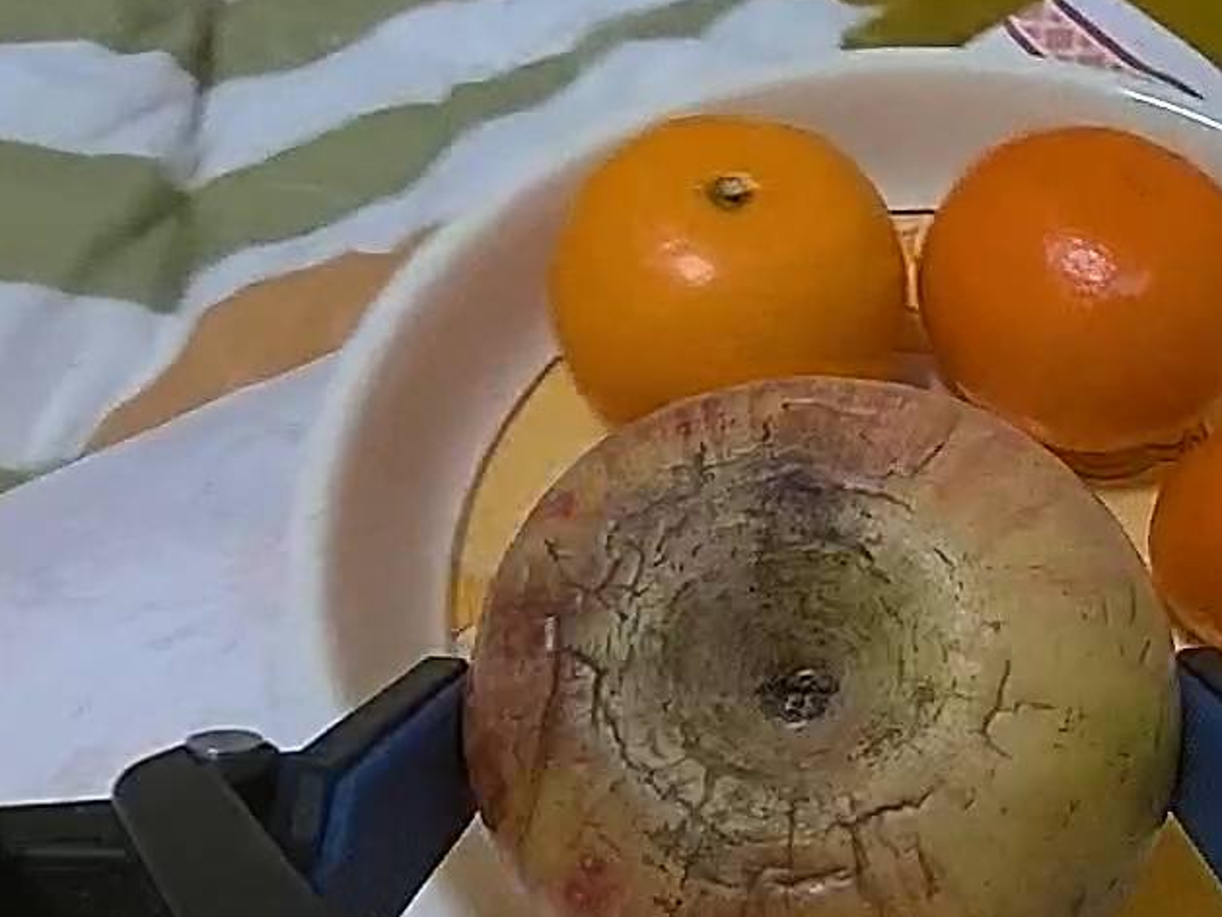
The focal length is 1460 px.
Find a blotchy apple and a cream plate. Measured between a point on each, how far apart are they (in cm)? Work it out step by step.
Blotchy apple: at (820, 676), depth ~ 12.4 cm
Cream plate: at (452, 421), depth ~ 23.9 cm
Gap in the image plane ~ 6.4 cm
Depth gap = 23.9 - 12.4 = 11.5 cm
Total distance = sqrt(gap in the image plane**2 + depth gap**2) = sqrt(6.4**2 + 11.5**2) = 13.2 cm
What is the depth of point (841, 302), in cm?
22.8
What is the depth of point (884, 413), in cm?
13.7
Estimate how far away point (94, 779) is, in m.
0.210
